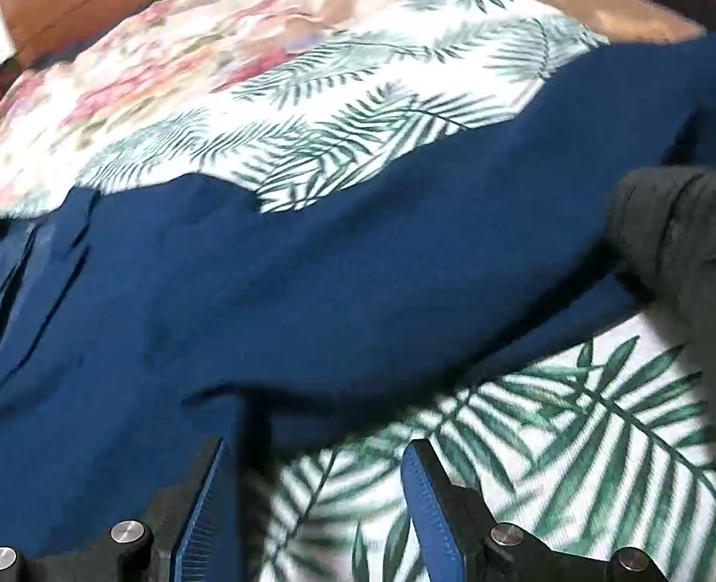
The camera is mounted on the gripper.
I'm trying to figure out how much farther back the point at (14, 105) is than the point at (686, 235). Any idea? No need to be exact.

38 inches.

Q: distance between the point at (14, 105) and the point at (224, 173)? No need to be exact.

54 inches.

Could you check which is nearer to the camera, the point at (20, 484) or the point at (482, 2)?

The point at (20, 484).

